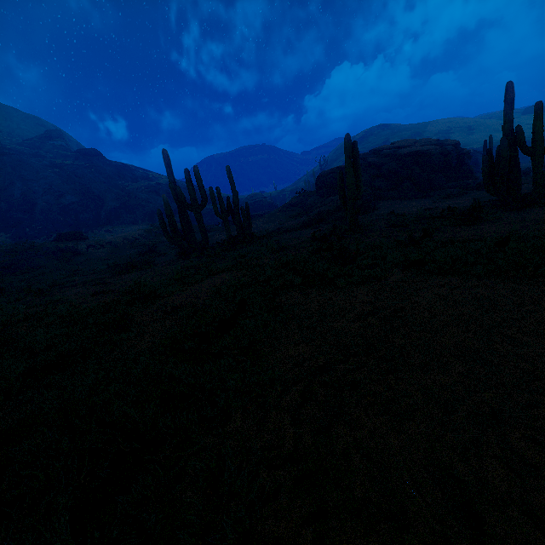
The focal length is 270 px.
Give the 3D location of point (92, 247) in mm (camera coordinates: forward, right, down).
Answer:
(23672, -15646, -2182)

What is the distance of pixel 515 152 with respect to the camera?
899cm

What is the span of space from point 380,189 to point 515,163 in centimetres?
1167

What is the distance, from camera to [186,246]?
15.0m

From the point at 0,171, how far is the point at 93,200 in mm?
13075

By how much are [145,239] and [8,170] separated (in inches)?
1222

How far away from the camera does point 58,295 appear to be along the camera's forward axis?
910 cm

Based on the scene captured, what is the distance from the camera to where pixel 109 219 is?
38.7 meters

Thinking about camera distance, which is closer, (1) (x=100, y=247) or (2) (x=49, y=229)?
(1) (x=100, y=247)

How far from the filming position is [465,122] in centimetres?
6962

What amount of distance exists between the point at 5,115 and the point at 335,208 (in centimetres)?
8233

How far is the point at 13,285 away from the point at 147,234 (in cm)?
1376

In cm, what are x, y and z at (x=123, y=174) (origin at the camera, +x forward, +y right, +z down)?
(4938, -2708, -1782)

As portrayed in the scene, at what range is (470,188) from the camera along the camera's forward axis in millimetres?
16875

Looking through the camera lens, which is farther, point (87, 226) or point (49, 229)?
point (87, 226)

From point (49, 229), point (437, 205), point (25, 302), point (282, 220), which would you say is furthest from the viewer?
point (49, 229)

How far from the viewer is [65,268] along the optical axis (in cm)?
1839

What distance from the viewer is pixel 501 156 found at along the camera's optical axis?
8594mm

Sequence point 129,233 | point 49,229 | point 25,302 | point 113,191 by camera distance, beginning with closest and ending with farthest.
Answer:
point 25,302
point 129,233
point 49,229
point 113,191

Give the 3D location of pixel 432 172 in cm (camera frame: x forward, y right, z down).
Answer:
(1917, 1123, -704)

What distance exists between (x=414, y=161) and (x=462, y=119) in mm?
72820

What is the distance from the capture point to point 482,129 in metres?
64.1

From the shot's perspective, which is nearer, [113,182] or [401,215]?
[401,215]
